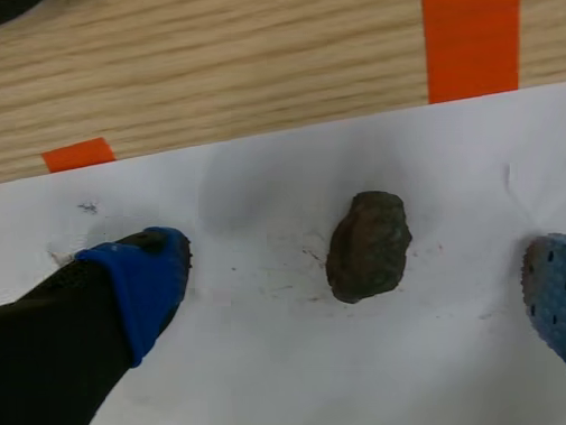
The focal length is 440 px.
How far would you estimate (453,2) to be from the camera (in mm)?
98

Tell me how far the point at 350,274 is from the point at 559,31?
0.072 metres

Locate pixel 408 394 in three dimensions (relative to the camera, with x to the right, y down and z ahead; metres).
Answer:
(0.043, 0.062, 0.144)

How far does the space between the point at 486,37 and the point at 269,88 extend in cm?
5.1

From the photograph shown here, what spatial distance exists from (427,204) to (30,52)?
0.108m

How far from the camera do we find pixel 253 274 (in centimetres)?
13.2

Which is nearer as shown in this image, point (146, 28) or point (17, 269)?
point (146, 28)

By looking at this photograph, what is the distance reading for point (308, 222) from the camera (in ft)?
0.404

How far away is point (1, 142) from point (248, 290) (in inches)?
3.15

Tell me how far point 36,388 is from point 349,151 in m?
0.084

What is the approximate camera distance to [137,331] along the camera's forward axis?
0.096m

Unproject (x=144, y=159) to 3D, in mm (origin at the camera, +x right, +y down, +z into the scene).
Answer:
(-37, -14, 122)

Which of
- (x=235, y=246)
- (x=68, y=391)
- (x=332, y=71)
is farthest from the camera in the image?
(x=235, y=246)

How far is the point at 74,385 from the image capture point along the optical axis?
78 mm

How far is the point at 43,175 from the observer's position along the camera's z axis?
128 mm

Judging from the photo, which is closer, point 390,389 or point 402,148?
point 402,148

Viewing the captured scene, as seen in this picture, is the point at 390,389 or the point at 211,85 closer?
the point at 211,85

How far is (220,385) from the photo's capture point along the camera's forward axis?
0.153 meters

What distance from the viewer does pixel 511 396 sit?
0.455ft

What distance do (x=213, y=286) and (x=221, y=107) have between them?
0.178 ft

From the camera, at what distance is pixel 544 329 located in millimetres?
101

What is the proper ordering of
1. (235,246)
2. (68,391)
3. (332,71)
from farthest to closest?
(235,246)
(332,71)
(68,391)

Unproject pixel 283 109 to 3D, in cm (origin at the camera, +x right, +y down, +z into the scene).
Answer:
(0.0, -2.6, 11.2)
